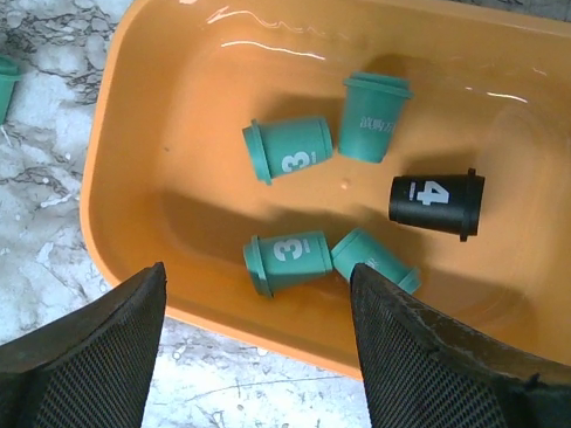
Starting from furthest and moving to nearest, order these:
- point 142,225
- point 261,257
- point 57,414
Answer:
point 142,225
point 261,257
point 57,414

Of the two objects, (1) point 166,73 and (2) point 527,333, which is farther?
(1) point 166,73

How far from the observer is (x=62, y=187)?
297 mm

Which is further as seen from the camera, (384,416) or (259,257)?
(259,257)

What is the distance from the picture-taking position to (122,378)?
104 mm

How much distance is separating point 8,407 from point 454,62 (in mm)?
236

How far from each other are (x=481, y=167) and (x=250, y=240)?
129mm

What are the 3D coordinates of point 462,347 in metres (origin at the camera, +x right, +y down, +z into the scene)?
(0.032, 0.024, 0.082)

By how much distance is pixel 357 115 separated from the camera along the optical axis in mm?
232

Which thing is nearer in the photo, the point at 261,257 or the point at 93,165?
the point at 93,165

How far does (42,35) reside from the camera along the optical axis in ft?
0.961

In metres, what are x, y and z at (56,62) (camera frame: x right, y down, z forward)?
(-0.149, -0.099, 0.292)

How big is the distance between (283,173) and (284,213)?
0.031 m

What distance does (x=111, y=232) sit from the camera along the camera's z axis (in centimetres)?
23.5

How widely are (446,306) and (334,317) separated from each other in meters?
0.063

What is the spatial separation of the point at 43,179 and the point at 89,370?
25.4 centimetres

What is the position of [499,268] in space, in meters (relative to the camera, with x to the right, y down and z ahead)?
(0.115, 0.029, 0.251)

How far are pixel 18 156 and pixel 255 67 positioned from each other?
6.84 inches

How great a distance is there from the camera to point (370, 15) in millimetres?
206

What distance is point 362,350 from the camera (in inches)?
5.23

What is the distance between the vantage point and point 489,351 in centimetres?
8.1

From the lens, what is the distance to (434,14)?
0.625ft

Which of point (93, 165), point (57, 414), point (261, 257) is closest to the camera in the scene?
point (57, 414)
